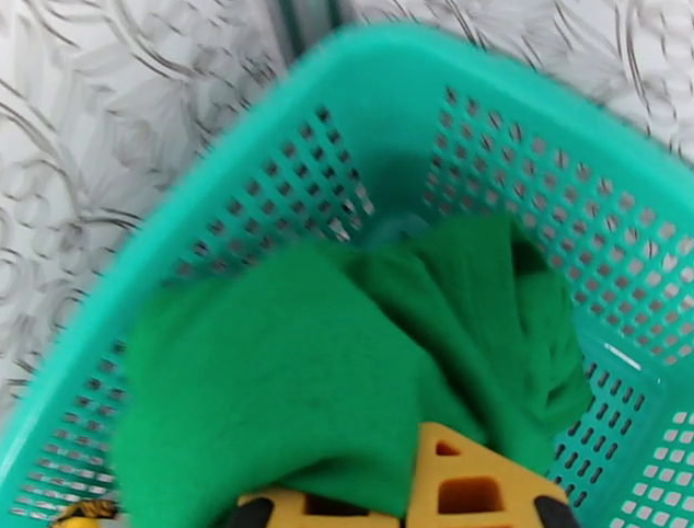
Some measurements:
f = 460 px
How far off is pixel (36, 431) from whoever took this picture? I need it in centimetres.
13.2 centimetres.
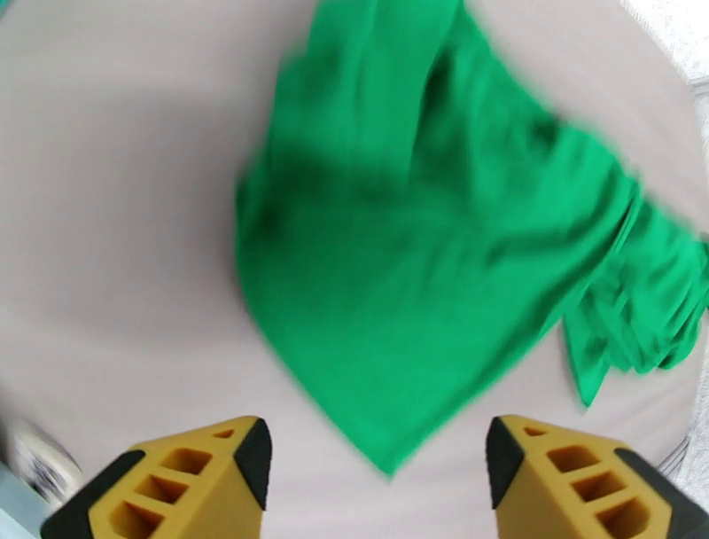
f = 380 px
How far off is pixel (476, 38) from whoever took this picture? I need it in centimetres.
21.3 centimetres.
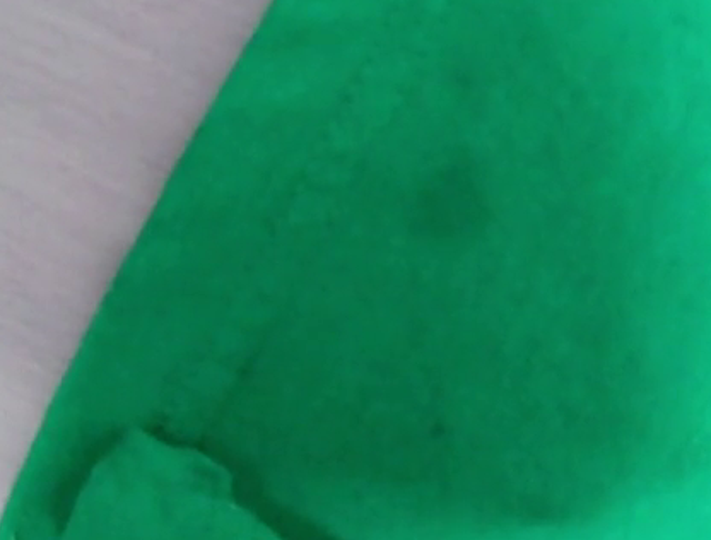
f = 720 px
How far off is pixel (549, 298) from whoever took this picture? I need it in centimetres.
9.2 centimetres.
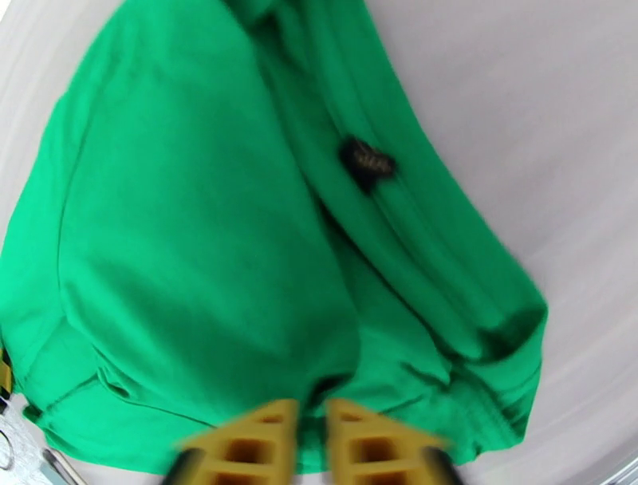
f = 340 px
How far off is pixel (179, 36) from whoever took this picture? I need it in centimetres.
10.3 centimetres.
